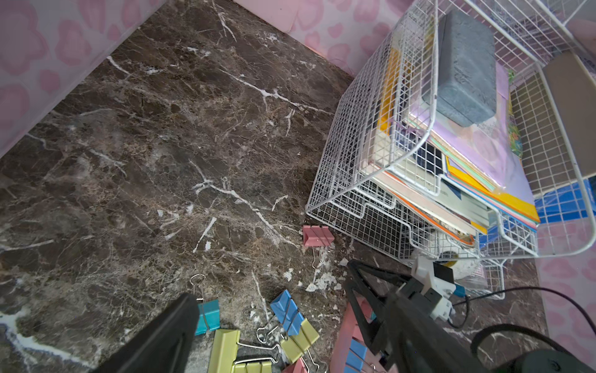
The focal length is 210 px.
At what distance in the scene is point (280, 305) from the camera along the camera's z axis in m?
0.302

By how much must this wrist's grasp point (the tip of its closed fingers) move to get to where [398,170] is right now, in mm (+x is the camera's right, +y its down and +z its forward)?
(110, -66, 119)

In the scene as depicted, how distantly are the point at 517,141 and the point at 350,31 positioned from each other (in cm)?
39.7

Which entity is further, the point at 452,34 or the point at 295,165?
the point at 295,165

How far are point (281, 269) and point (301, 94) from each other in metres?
0.350

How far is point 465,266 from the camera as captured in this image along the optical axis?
0.387 meters

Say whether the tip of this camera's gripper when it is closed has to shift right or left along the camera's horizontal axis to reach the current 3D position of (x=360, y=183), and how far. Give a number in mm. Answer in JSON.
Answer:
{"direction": "right", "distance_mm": 82}

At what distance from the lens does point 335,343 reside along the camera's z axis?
33.4cm

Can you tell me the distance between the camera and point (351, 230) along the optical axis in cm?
40.3

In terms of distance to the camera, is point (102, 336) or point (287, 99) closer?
point (102, 336)

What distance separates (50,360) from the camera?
0.742 ft

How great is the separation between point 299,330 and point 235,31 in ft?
1.855

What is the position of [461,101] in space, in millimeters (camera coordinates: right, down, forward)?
(174, -81, 213)

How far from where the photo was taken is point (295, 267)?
350mm

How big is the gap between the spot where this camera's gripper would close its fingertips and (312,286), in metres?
0.277

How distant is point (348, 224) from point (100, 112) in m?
0.451

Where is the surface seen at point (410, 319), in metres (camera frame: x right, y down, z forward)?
(0.048, 0.050, 0.083)

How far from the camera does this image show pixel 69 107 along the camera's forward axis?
1.012 feet

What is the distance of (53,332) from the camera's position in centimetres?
23.3

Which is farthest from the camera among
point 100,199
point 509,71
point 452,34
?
point 509,71

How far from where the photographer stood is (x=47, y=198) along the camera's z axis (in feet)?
0.876

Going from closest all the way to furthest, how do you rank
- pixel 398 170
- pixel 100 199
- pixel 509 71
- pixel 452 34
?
pixel 398 170
pixel 452 34
pixel 100 199
pixel 509 71

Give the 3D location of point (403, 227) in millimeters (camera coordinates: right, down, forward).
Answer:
(241, 84, 446)

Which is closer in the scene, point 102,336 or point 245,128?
point 102,336

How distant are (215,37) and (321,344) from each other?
57.9cm

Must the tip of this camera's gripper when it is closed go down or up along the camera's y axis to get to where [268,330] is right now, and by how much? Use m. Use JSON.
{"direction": "down", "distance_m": 0.150}

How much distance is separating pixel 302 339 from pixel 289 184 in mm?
231
